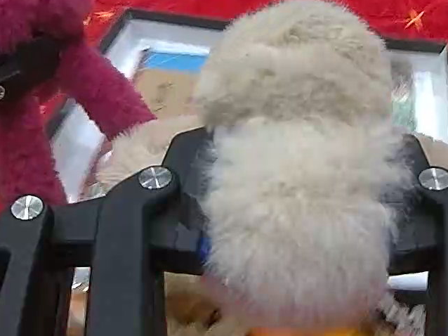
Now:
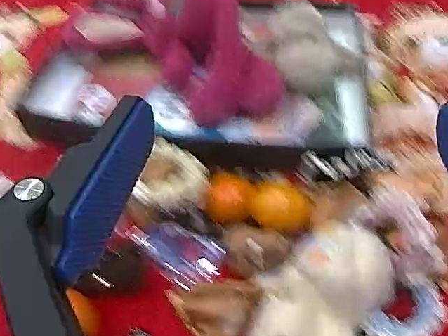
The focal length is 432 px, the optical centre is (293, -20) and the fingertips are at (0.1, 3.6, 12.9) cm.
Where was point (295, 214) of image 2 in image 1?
out of view
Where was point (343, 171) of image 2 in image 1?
[416, 329]
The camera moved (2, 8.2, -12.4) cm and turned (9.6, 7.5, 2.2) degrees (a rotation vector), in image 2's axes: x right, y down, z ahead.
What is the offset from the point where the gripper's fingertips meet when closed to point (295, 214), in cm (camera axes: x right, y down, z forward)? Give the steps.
In image 1: out of view, so can't triangulate
Depth by eye ≈ 25.0 cm
Right of the camera ≈ 0.1 cm
Down from the camera ≈ 15.0 cm
Offset = (right, down, depth) - fingertips = (0.1, 15.0, 25.0) - (0.1, 3.6, 12.9) = (0.0, 11.4, 12.1) cm
Would closing now pinch that exact spot? no
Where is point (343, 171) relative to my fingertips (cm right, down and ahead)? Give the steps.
In image 1: (416, 329)
Lens distortion: too large to triangulate
Depth by eye ≈ 27.6 cm
Right of the camera ≈ 3.4 cm
Down from the camera ≈ 13.2 cm
Offset = (right, down, depth) - fingertips = (3.4, 13.2, 27.6) - (0.1, 3.6, 12.9) = (3.3, 9.6, 14.7) cm
Would closing now pinch that exact spot? no
